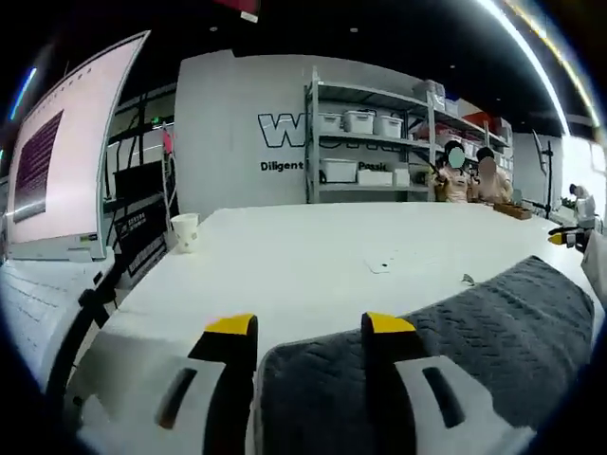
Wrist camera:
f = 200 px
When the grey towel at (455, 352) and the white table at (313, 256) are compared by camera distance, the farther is the white table.
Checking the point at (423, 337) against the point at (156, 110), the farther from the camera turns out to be the point at (156, 110).
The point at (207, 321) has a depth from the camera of 220 mm.
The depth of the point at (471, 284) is 262 mm.
